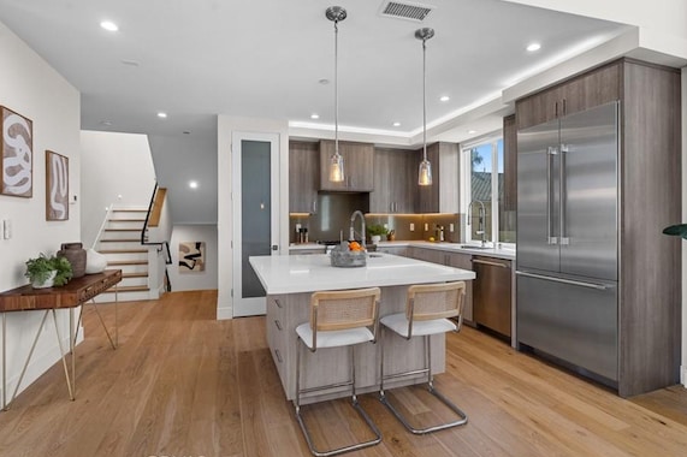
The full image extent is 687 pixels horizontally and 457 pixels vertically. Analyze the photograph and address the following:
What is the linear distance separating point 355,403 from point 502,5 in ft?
9.33

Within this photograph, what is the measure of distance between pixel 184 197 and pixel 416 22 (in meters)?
6.23

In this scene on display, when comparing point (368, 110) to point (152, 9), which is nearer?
point (152, 9)

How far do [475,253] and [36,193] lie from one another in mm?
4358

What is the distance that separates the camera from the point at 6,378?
278cm

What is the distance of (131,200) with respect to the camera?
8543 mm

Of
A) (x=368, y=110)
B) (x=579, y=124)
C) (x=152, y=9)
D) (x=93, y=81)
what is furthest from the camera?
(x=368, y=110)

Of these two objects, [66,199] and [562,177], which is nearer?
[562,177]

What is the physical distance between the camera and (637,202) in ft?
8.92

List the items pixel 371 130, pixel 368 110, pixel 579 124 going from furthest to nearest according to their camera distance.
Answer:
pixel 371 130, pixel 368 110, pixel 579 124

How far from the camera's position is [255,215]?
17.0 ft

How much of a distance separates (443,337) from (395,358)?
0.45 metres

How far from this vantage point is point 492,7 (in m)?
2.33

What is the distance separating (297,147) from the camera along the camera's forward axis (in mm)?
5798

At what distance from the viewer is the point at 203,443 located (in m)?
2.27

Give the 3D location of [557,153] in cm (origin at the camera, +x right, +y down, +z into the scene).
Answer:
(187, -66, 313)

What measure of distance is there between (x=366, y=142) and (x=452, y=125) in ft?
4.80

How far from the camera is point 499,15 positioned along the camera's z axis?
2.42m

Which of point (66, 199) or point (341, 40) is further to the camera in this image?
point (66, 199)

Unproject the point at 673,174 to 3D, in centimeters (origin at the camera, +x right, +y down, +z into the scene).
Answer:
(263, -43, 284)

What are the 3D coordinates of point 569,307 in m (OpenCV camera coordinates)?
(1.92, 0.67, 3.09)

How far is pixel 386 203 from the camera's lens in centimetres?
617

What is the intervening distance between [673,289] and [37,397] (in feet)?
16.4
